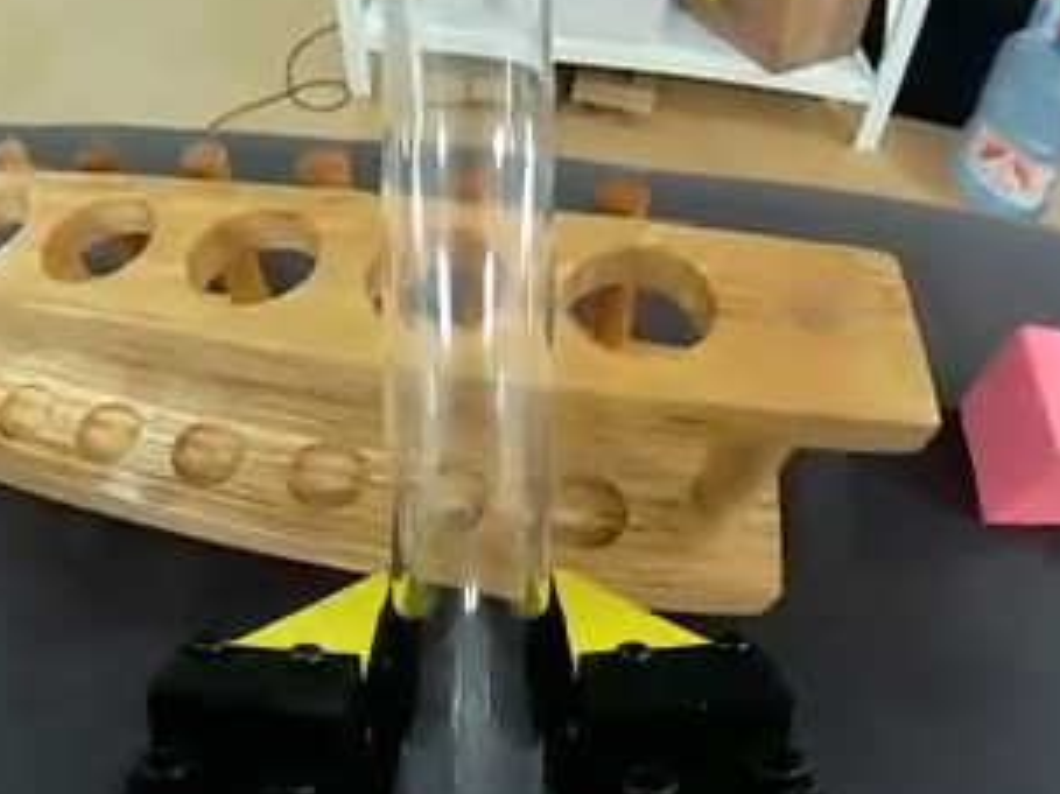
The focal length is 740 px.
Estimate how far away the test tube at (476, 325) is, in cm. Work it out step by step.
True size ≈ 2.0 cm
Endpoints: (386, 325), (550, 325)
Size in the image = 550 - 386 = 164 px
Depth = focal length * true size / size in the image = 740 * 2.0 / 164 = 9.0 cm
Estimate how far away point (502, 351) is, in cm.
9.0
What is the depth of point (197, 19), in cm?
190.2
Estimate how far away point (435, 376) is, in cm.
9.0
